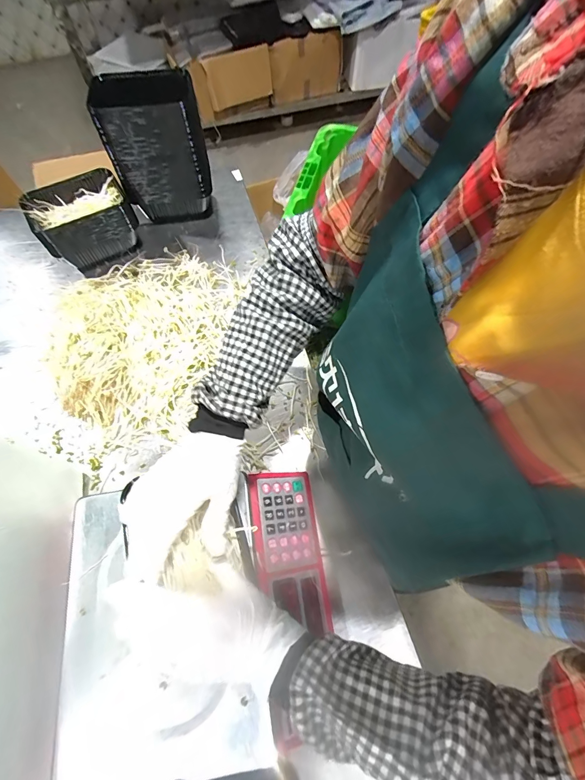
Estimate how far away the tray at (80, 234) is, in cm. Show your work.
Endpoints: (37, 239), (129, 204)
Physical size ≈ 20.8 cm
Apparent size = sqrt((129 - 37)^2 + (239 - 204)^2) = 98 px
Focal length ≈ 350 px
Distance = focal length * physical size / apparent size = 350 * 20.8 / 98 = 74.3 cm
